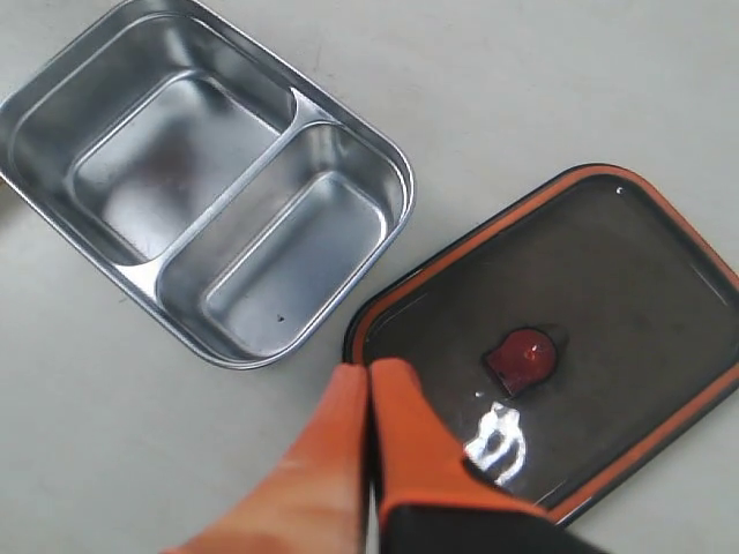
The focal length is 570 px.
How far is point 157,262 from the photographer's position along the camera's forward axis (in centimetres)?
30.8

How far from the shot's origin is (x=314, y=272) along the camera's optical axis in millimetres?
359

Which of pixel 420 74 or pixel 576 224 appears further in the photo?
pixel 420 74

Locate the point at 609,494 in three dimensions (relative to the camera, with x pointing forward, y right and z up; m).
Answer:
(0.314, 0.132, -0.132)

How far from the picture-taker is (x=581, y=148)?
0.39 metres

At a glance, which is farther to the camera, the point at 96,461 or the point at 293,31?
the point at 293,31

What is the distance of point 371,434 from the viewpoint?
99mm

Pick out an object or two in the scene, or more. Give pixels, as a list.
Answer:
- box (221, 196)

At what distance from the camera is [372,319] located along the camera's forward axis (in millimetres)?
347

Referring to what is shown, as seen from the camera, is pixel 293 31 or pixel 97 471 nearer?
pixel 97 471

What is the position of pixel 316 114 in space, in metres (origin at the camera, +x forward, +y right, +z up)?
(0.338, -0.030, 0.082)

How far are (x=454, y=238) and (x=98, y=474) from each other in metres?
0.25

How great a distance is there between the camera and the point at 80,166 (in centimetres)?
38.4

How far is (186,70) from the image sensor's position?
0.40 metres

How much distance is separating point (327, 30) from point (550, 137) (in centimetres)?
17.9

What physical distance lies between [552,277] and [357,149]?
0.14 metres

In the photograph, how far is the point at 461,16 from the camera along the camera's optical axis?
423mm

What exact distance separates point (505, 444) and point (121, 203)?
11.11 inches
